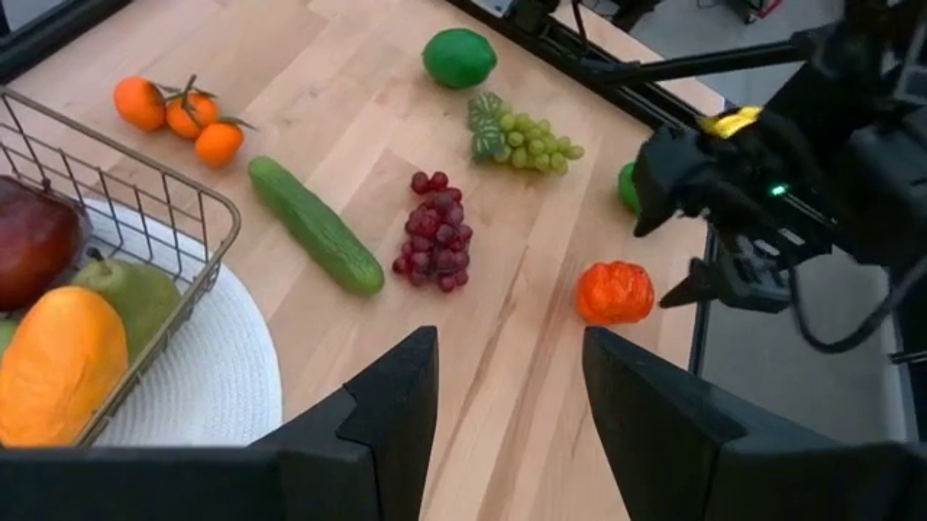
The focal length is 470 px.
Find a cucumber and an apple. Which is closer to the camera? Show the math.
Cucumber: at (313, 223), depth ~ 41.8 cm
Apple: at (44, 219), depth ~ 31.2 cm
Comparison: 31.2 < 41.8
Closer: apple
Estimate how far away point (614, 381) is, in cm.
8.6
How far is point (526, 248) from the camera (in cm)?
52.7
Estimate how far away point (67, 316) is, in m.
0.252
